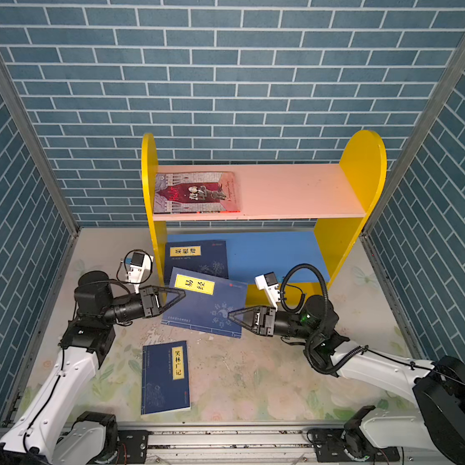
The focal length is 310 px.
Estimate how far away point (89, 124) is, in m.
0.96
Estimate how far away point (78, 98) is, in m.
0.90
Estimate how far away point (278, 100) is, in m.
0.90
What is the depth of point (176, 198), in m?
0.73
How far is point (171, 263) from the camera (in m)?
0.92
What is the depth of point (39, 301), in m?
1.04
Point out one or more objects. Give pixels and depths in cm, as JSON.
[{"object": "Hamlet picture book", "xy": [185, 192], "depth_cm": 73.8}]
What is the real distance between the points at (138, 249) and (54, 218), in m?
0.68
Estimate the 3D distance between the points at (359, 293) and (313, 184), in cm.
49.2
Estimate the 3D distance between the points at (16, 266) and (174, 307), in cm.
54.4
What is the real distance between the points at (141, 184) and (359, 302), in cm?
81.2
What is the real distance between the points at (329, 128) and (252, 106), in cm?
25.7
